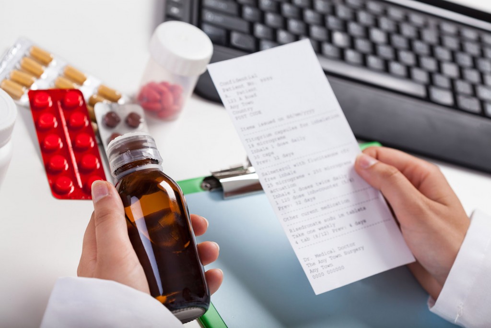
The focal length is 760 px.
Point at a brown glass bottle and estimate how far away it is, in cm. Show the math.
Location: (159, 227)
Edge pixels: (125, 136), (192, 319)
Size in pixels = √((192 − 125)² + (319 − 136)²) = 195 px
Actual size ≈ 12.5 cm
Depth = focal length × actual size ÷ size in pixels = 760 × 12.5 ÷ 195 = 48.7 cm
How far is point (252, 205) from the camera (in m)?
0.631
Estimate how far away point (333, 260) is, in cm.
58.5
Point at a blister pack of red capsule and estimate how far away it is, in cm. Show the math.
Location: (65, 142)
Edge pixels: (52, 90), (81, 198)
Size in pixels = √((81 − 52)² + (198 − 90)²) = 112 px
Actual size ≈ 8.9 cm
Depth = focal length × actual size ÷ size in pixels = 760 × 8.9 ÷ 112 = 60.4 cm
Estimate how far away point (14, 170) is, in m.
0.584
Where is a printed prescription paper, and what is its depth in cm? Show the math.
Location: (308, 165)
Edge pixels: (253, 54), (365, 275)
Size in pixels = √((365 − 253)² + (275 − 54)²) = 248 px
Actual size ≈ 19.7 cm
Depth = focal length × actual size ÷ size in pixels = 760 × 19.7 ÷ 248 = 60.4 cm
